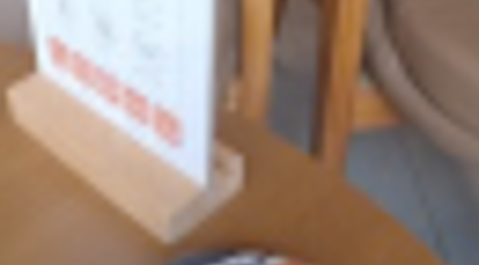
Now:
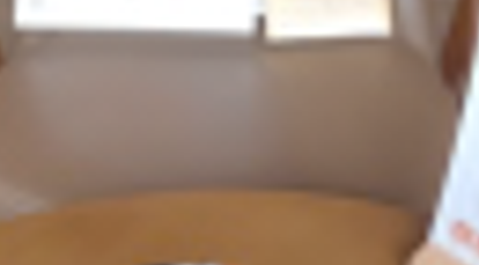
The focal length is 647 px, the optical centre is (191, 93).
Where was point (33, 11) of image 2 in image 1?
out of view
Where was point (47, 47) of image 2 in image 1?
out of view
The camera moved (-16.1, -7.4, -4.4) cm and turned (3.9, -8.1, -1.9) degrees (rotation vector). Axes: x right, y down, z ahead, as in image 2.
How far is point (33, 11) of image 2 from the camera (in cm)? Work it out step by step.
In image 1: out of view, so can't triangulate
Depth by eye ≈ 76.4 cm
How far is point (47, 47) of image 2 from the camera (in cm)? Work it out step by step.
In image 1: out of view, so can't triangulate
Depth by eye ≈ 75.5 cm
